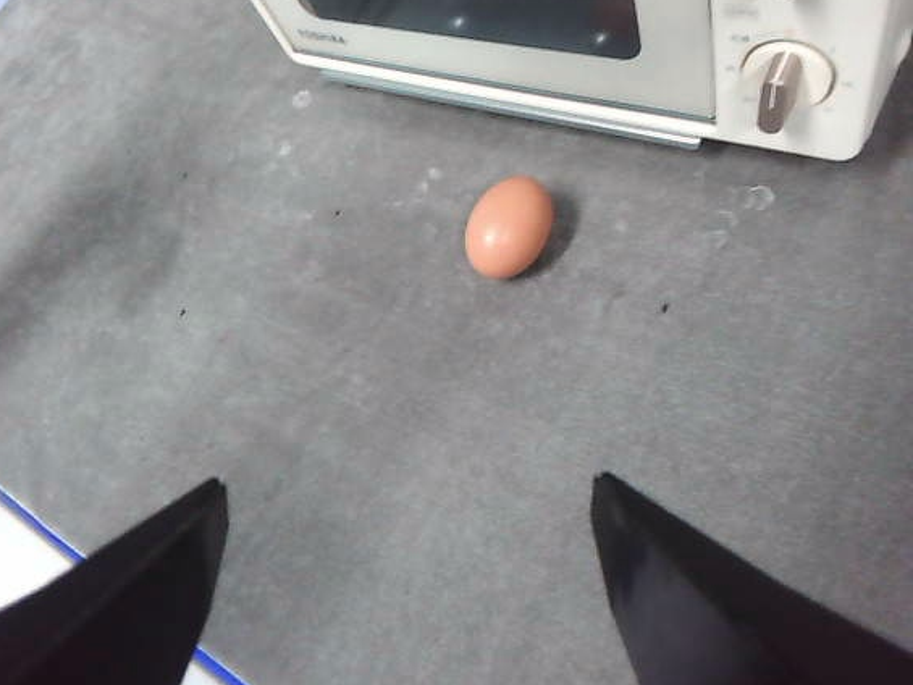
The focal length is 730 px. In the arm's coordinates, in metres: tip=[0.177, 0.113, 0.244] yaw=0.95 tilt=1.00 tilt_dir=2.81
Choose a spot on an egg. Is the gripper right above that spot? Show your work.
Egg: pixel (513, 217)
Spot straight below the gripper: (623, 672)
Gap right in the image ≈ -0.016 m
Gap up in the image ≈ 0.206 m
Image right, in the arm's axes = (cos(yaw), sin(yaw)) = (cos(0.95), sin(0.95)) = (0.582, 0.813)
Image up, in the arm's axes = (-sin(yaw), cos(yaw)) = (-0.813, 0.582)
Move = gap right × image right + gap up × image up = -0.016 × (0.582, 0.813) + 0.206 × (-0.813, 0.582) = (-0.177, 0.107) m
Goal = tip + move = (0.177, 0.113) + (-0.177, 0.107) = (0.000, 0.220) m
Length of the move = √((-0.177)² + 0.107²) = 0.207 m
Lined up (within 0.02 m)? 0.207 ≥ 0.02, so no
